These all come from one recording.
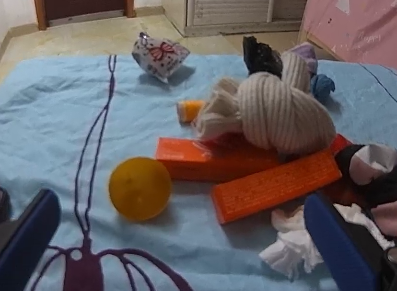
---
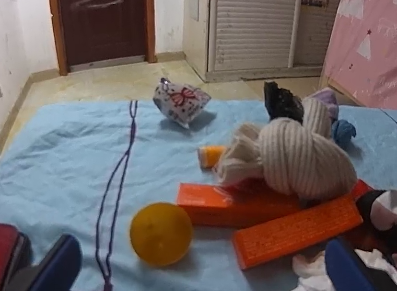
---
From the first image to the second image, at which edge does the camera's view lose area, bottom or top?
bottom
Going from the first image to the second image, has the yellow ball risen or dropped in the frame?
dropped
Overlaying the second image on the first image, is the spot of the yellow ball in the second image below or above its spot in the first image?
below
